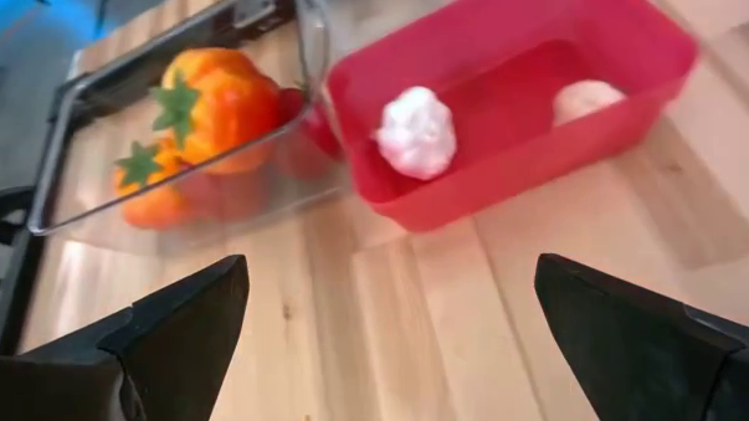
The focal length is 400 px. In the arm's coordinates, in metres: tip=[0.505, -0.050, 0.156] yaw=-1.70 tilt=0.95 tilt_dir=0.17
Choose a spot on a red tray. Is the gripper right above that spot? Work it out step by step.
Red tray: at (538, 34)
Going straight down, the gripper lands at: (476, 366)
Offset right in the picture ≈ 0.084 m
Offset up in the picture ≈ 0.224 m
Picture right, in the arm's axes = (cos(yaw), sin(yaw)) = (cos(-1.70), sin(-1.70)) = (-0.129, -0.992)
Picture up, in the arm's axes = (-sin(yaw), cos(yaw)) = (0.992, -0.129)
Move = offset right × picture right + offset up × picture up = 0.084 × (-0.129, -0.992) + 0.224 × (0.992, -0.129) = (0.211, -0.112) m
Goal = tip + move = (0.505, -0.050) + (0.211, -0.112) = (0.716, -0.162) m
Length of the move = √(0.211² + (-0.112)²) = 0.239 m
Lined up (within 0.02 m)? 0.239 ≥ 0.02, so no
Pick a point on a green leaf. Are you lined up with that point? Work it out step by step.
Green leaf: at (140, 165)
Going straight down, the gripper lands at: (476, 366)
Offset right in the picture ≈ -0.233 m
Offset up in the picture ≈ 0.157 m
Picture right, in the arm's axes = (cos(yaw), sin(yaw)) = (cos(-1.70), sin(-1.70)) = (-0.129, -0.992)
Picture up, in the arm's axes = (-sin(yaw), cos(yaw)) = (0.992, -0.129)
Move = offset right × picture right + offset up × picture up = -0.233 × (-0.129, -0.992) + 0.157 × (0.992, -0.129) = (0.186, 0.211) m
Goal = tip + move = (0.505, -0.050) + (0.186, 0.211) = (0.691, 0.161) m
Length of the move = √(0.186² + 0.211²) = 0.281 m
Lined up (within 0.02 m)? 0.281 ≥ 0.02, so no
